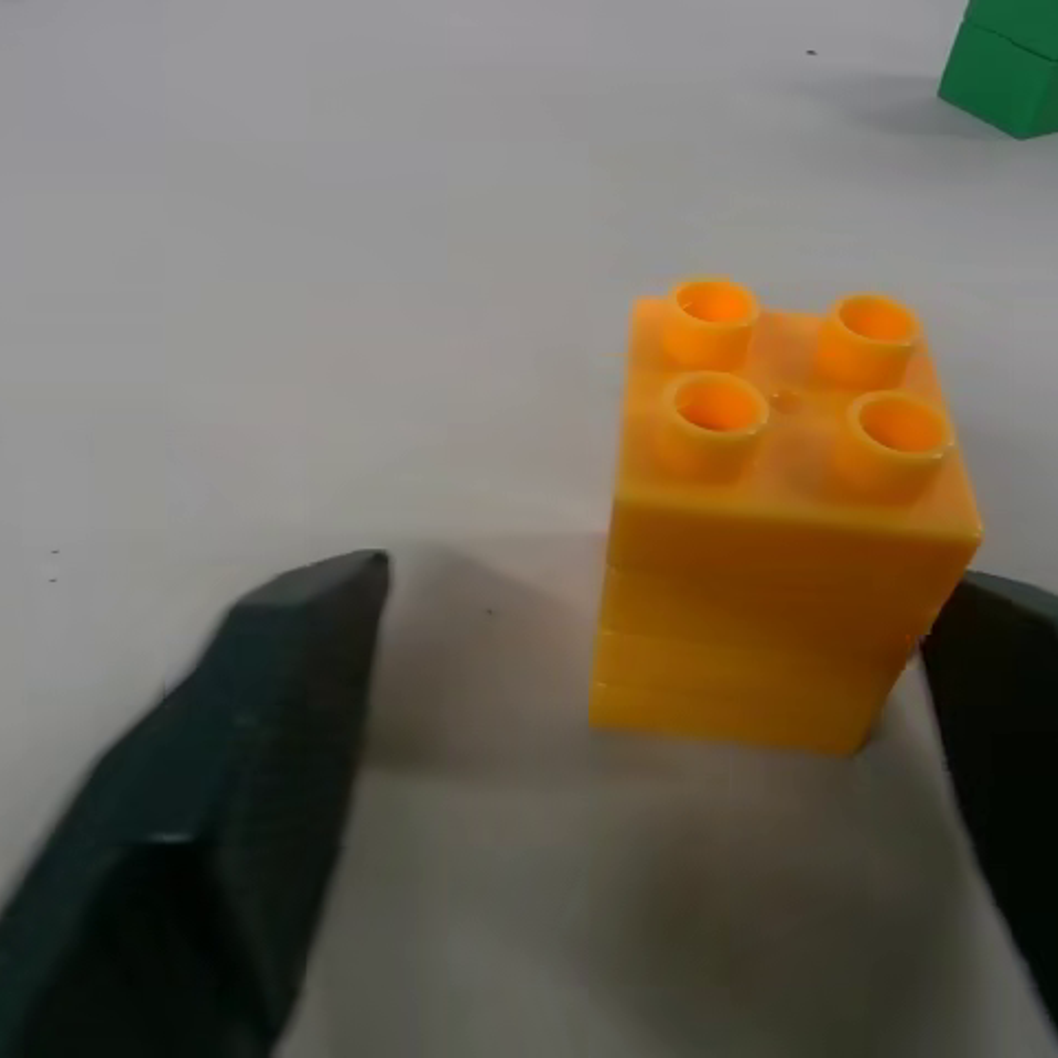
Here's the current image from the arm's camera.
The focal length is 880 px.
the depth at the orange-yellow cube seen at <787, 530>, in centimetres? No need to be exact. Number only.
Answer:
7
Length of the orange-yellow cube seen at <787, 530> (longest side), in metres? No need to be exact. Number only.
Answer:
0.05
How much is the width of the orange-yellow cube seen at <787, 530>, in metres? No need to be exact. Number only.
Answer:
0.03
